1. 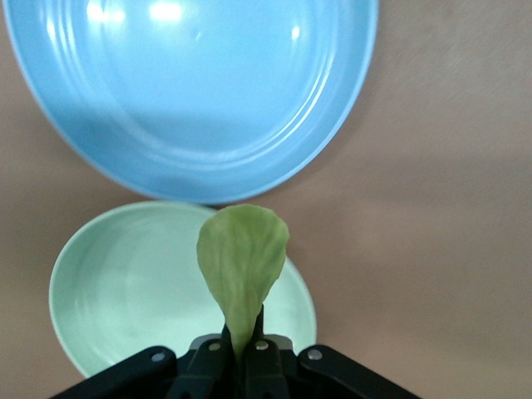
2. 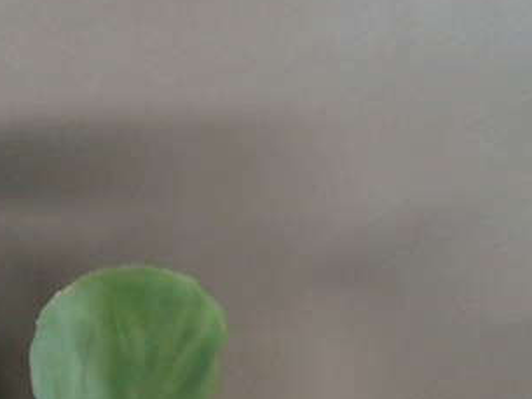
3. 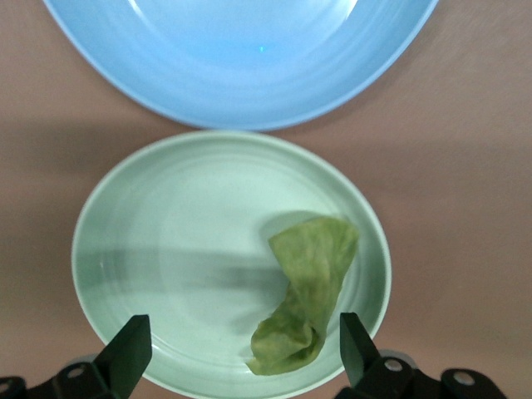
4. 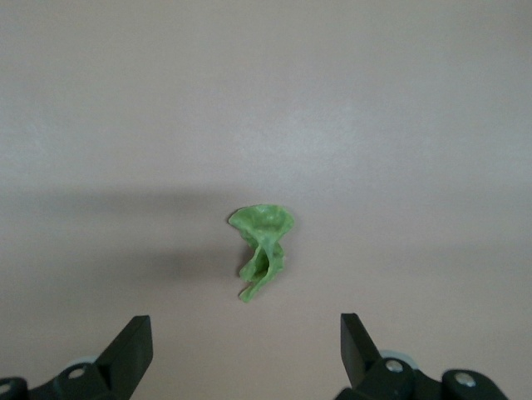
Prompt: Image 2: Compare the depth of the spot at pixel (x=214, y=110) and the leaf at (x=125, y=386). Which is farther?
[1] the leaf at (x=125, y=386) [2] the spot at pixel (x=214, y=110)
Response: 2

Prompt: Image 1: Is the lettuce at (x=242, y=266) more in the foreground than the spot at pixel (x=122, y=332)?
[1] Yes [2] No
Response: 1

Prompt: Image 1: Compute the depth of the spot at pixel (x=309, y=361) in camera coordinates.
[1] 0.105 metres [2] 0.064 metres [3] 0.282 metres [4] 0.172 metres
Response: 1

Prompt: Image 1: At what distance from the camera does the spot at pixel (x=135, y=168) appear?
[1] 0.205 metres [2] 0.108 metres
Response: 1

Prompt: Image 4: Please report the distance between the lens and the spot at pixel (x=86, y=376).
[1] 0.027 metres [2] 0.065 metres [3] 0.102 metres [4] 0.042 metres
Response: 3

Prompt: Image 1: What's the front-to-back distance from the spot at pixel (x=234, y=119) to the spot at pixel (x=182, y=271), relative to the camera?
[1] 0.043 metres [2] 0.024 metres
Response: 1

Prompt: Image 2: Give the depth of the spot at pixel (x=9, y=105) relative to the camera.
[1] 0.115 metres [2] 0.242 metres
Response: 2

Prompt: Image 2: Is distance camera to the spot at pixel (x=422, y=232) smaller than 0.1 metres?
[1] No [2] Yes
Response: 1

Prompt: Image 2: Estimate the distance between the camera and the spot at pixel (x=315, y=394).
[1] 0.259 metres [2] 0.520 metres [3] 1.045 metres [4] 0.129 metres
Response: 1

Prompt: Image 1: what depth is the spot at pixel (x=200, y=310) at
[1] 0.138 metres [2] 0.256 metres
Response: 2

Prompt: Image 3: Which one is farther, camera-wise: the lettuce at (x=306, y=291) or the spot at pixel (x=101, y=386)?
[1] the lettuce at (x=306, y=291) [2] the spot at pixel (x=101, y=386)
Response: 1

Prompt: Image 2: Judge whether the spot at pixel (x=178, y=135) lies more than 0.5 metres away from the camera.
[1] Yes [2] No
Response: 2

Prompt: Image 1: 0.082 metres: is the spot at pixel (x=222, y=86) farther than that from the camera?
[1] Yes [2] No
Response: 1

